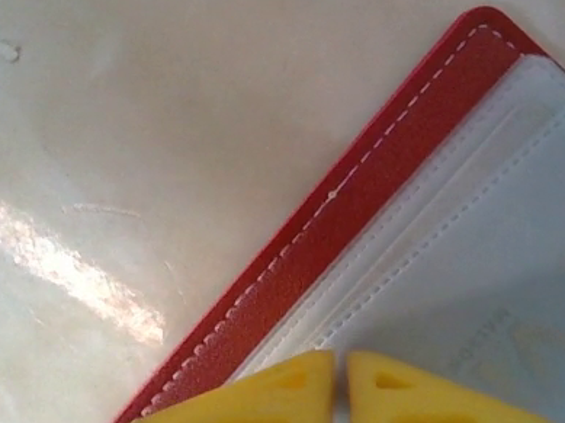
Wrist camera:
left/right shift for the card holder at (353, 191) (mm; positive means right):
2
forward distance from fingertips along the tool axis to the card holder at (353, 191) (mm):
18
